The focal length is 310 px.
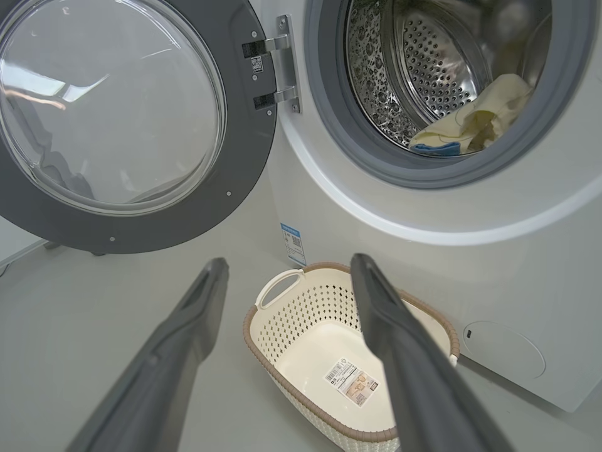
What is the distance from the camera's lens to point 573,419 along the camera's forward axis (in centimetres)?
44.0

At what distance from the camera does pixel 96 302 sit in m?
0.81

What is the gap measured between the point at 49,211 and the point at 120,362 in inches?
14.82

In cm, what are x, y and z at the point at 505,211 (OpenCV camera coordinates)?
(23.5, -1.7, 36.1)

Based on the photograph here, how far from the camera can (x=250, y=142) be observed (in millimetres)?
498

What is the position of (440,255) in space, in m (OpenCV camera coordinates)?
(0.194, 0.041, 0.440)

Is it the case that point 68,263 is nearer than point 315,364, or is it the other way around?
point 315,364

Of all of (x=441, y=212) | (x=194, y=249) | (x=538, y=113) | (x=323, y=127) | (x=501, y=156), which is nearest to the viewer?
(x=538, y=113)

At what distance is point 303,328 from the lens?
23.92 inches

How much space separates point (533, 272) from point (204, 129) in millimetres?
463

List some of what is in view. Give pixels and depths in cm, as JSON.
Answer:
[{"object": "steel drum", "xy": [428, 68], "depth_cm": 62.6}, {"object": "clothes", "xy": [479, 119], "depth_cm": 43.0}, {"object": "basket", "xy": [298, 314], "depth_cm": 59.1}]

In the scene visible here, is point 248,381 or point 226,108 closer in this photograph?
point 226,108

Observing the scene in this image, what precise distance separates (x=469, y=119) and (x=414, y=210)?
0.15 meters

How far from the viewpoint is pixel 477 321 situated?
0.45m

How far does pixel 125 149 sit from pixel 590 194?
53.0cm

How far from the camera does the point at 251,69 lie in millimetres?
446

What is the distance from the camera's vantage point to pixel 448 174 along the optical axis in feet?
1.28

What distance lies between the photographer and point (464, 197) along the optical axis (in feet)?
1.29
